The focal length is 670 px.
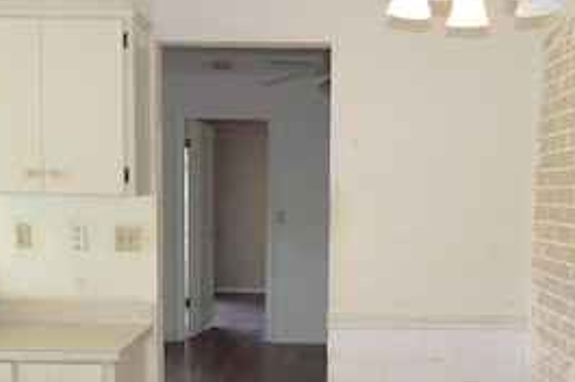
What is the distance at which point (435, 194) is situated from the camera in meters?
3.25

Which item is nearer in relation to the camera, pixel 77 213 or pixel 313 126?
pixel 77 213

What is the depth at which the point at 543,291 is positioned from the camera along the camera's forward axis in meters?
2.99

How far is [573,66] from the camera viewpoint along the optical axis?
278 centimetres

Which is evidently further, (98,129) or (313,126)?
(313,126)

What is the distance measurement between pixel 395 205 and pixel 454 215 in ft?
0.95

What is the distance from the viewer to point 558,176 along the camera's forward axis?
2888 millimetres

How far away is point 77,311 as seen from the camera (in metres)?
3.26

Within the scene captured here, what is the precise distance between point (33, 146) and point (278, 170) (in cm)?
341

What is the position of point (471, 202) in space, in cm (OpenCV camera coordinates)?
(90, 6, 324)

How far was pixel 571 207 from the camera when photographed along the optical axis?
2721 millimetres

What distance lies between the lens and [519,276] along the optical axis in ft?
10.5

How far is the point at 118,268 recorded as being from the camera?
129 inches

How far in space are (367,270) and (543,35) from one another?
137cm

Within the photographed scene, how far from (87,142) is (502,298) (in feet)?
6.74

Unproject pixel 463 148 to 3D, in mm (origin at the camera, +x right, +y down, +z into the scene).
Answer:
(853, -196, 3246)

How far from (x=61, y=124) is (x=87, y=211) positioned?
0.47 m

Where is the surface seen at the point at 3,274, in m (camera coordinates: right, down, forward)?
(-1.37, 0.41, 3.31)

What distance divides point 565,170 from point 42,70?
2.27 metres

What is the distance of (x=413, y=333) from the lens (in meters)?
3.22
